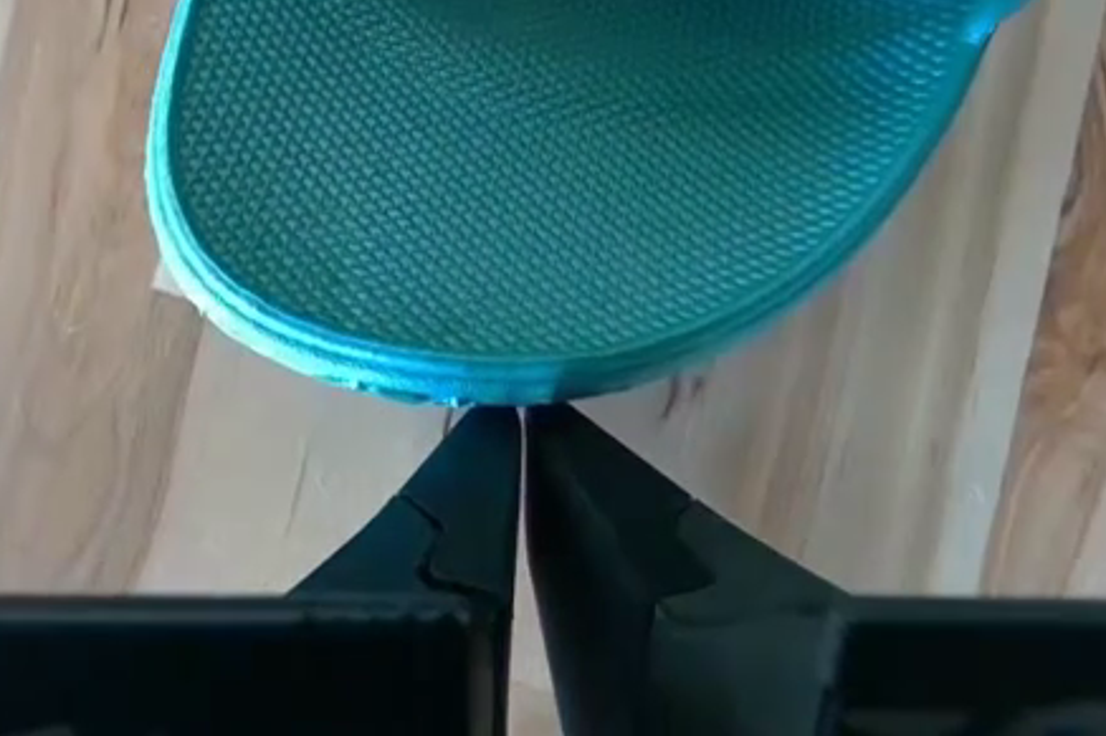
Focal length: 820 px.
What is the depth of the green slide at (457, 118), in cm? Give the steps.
True size ≈ 10.8 cm
Opposite edges: (153, 118), (950, 118)
Apparent size = 950 - 153 = 797 px
Distance from the camera = focal length * true size / apparent size = 820 * 10.8 / 797 = 11.1 cm
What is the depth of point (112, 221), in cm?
13.0
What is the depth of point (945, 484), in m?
0.12
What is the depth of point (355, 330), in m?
0.10
